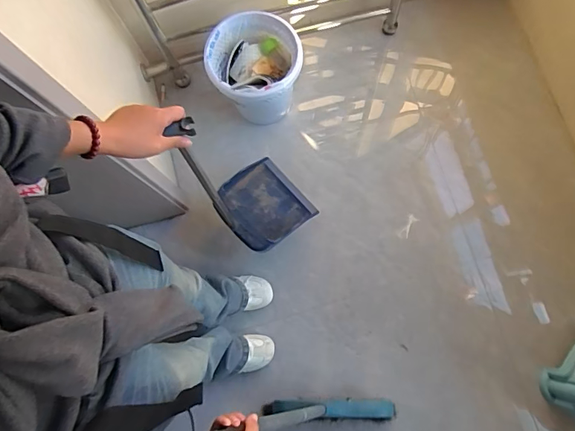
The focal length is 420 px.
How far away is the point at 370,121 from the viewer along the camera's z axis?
7.571 ft

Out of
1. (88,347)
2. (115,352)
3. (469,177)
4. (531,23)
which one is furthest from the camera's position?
(469,177)

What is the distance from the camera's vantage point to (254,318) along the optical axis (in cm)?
128.7

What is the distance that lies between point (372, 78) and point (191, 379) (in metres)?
1.457

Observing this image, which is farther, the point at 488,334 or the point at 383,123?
the point at 383,123

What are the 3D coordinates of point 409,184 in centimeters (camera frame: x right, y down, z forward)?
(39.5, -9.9, 131.2)

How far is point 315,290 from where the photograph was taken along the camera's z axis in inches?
51.28

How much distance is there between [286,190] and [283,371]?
1.775 feet

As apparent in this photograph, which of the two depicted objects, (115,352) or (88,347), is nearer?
(88,347)

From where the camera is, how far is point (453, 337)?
119.6 cm

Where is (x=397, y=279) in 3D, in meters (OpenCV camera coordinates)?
(0.342, 0.198, 1.267)

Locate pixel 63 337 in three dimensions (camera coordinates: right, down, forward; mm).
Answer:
(-134, 73, 266)

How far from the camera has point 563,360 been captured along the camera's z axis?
1.158 metres

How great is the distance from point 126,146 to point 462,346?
1060 millimetres

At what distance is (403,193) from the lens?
1308mm

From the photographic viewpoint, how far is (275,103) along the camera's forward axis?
136.9 cm

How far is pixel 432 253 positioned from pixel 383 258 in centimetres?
15.3

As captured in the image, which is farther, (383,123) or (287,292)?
(383,123)

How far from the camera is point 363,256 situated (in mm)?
1299

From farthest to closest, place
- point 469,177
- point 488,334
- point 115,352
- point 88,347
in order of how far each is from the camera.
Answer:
1. point 469,177
2. point 488,334
3. point 115,352
4. point 88,347

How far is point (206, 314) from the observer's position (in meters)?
1.071

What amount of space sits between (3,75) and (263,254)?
85.3cm

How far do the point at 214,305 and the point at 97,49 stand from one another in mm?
752
